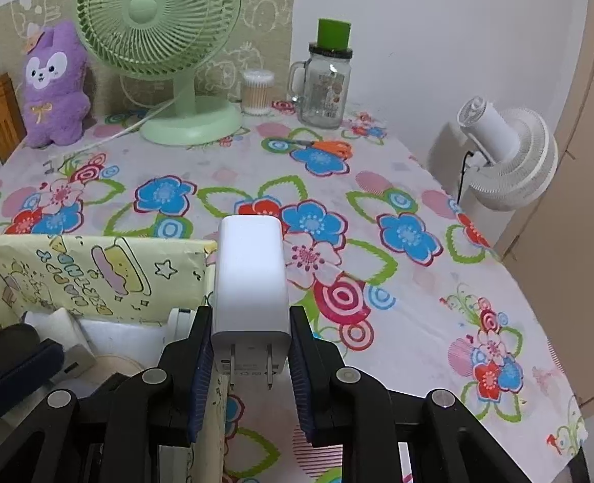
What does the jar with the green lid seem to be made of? Clear glass
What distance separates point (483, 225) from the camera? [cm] 117.0 cm.
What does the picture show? A robot gripper holds a white plug-in charger above a table with a floral cloth, with a patterned box, a green fan, a purple plush toy and a mug-style jar around it.
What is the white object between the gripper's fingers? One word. Charger
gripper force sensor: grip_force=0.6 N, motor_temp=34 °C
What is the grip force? 0.6 N
